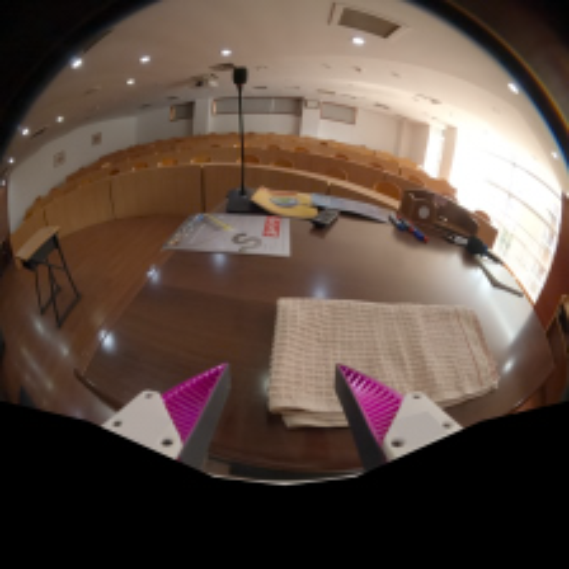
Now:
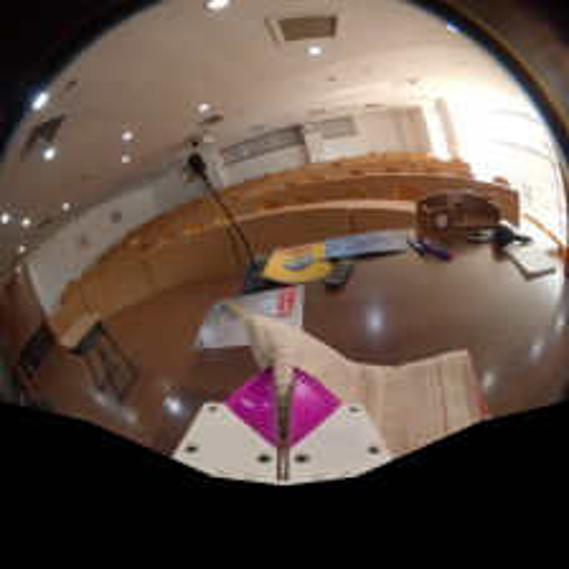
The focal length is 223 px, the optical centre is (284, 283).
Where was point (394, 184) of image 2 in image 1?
[377, 177]
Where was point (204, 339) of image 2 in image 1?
[180, 241]
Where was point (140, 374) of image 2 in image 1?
[82, 299]
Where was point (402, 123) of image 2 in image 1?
[404, 131]
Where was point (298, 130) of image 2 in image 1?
[300, 103]
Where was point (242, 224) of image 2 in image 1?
[216, 169]
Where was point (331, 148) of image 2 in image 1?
[324, 129]
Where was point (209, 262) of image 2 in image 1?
[172, 199]
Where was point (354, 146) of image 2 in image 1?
[347, 134]
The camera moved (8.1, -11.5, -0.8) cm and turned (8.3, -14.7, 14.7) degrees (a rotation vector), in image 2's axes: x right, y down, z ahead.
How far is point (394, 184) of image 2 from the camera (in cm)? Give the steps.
Same point in image 1: (377, 177)
Lens distortion: too large to triangulate
Estimated depth ≈ 256.0 cm
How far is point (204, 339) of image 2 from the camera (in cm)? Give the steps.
Same point in image 1: (180, 241)
Lens distortion: too large to triangulate
Estimated depth ≈ 51.7 cm
